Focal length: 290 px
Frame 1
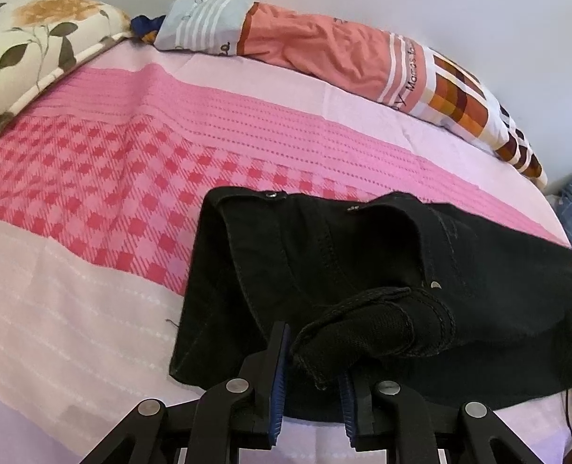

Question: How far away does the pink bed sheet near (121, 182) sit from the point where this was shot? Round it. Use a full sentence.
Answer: Seen from the camera, the pink bed sheet near (121, 182) lies at a depth of 22cm.

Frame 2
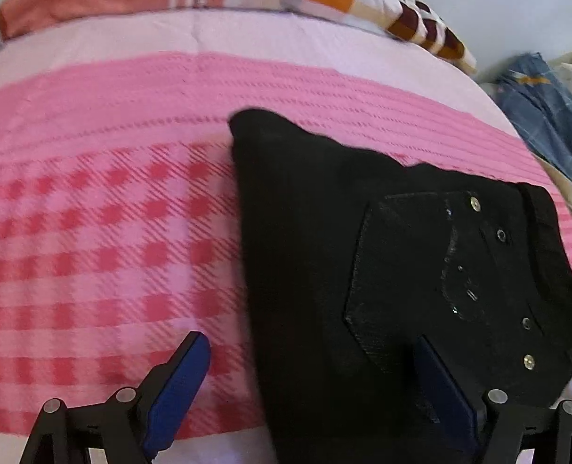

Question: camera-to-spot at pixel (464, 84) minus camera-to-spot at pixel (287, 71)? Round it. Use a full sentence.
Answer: The spot at pixel (464, 84) is more remote from the camera than the spot at pixel (287, 71) by 19cm.

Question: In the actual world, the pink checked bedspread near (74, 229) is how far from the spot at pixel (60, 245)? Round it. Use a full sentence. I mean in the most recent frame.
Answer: The straight-line distance between the pink checked bedspread near (74, 229) and the spot at pixel (60, 245) is 1cm.

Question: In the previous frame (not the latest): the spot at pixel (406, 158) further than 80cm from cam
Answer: No

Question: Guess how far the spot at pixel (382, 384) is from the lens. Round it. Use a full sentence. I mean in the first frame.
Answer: The spot at pixel (382, 384) lies at roughly 7cm from the camera.

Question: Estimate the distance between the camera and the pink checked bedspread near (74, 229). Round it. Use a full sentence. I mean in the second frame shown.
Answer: From the lens, the pink checked bedspread near (74, 229) is about 13cm away.

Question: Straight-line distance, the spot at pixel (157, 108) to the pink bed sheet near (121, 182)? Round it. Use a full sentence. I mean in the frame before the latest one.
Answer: Going straight from the spot at pixel (157, 108) to the pink bed sheet near (121, 182) covers 11cm.

